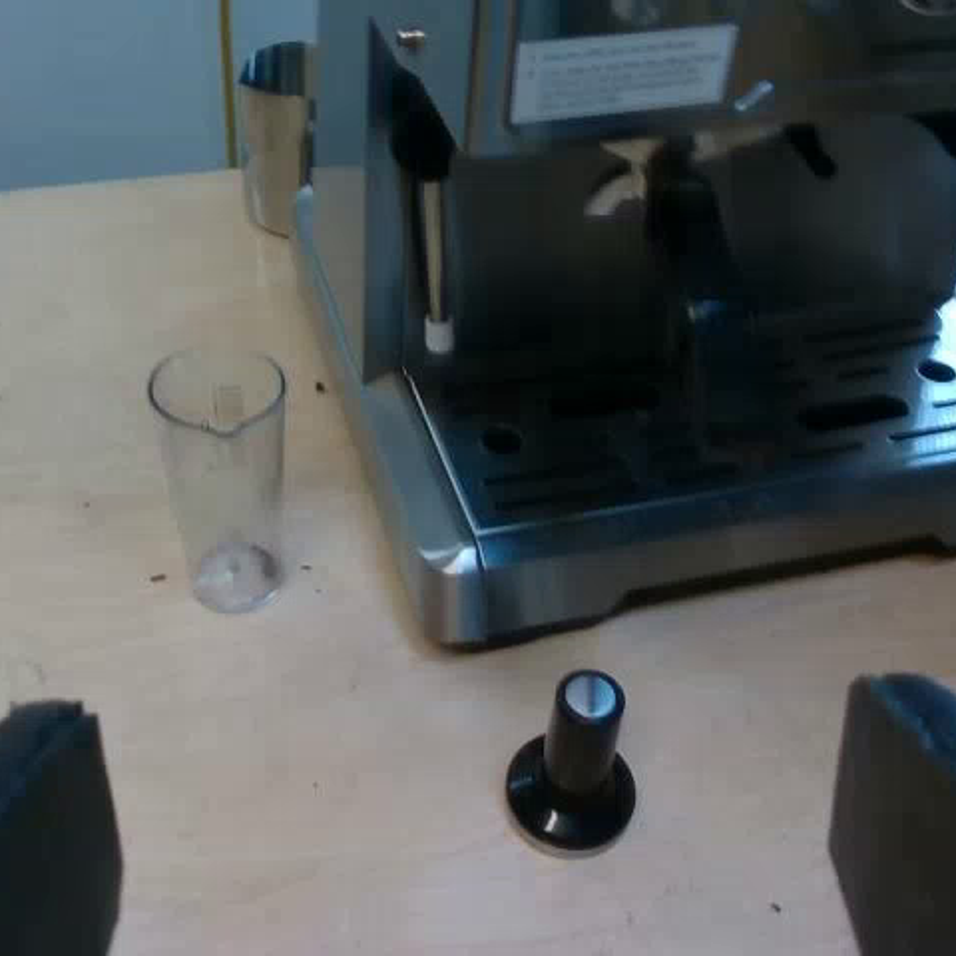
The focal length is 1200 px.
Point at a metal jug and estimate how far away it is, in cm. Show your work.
Location: (271, 130)
Endpoints: (274, 44), (274, 234)
Size in pixels = 234 - 44 = 190 px
Real size ≈ 10.6 cm
Depth = focal length * real size / size in pixels = 1200 * 10.6 / 190 = 66.9 cm
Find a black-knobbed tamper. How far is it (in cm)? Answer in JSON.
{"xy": [574, 767], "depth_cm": 43.5}
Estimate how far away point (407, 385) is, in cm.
55.5
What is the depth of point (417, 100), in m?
0.459
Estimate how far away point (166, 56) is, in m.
1.038
